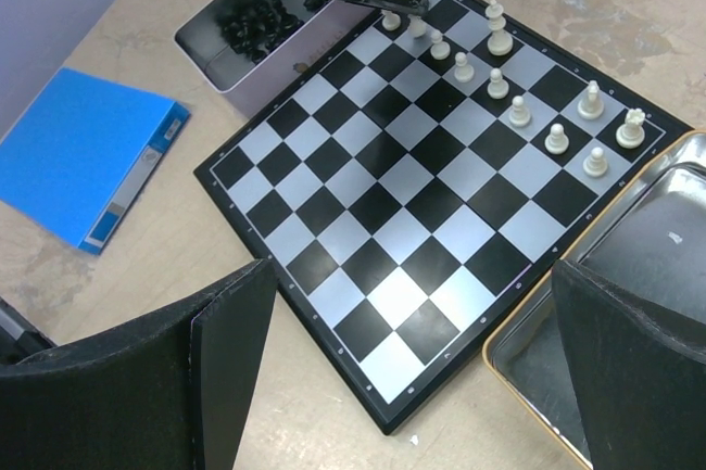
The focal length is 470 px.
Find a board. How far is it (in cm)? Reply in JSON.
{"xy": [382, 203], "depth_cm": 35.0}
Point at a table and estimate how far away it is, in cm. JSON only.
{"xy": [643, 18], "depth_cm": 37.1}
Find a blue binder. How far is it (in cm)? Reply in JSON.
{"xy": [79, 155], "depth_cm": 46.6}
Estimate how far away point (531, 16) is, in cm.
40.1
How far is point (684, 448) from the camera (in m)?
0.076
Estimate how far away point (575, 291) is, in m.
0.127
